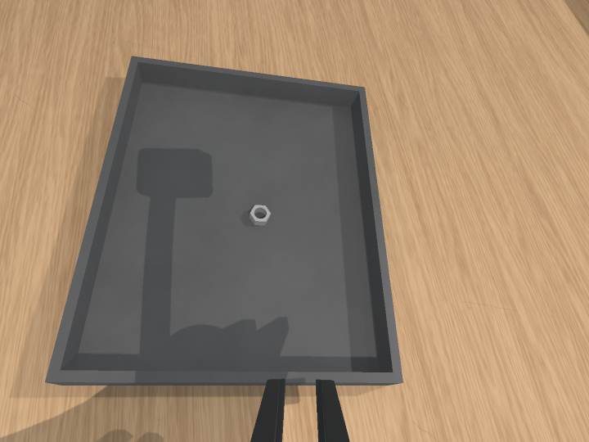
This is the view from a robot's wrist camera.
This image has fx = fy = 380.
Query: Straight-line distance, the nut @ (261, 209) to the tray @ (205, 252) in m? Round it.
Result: 0.05 m.
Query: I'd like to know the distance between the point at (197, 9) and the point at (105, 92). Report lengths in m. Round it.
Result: 0.13 m.
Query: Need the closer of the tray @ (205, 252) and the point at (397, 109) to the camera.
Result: The tray @ (205, 252).
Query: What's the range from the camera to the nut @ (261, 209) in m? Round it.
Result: 0.27 m.
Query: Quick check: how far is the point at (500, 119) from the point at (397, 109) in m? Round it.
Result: 0.11 m.
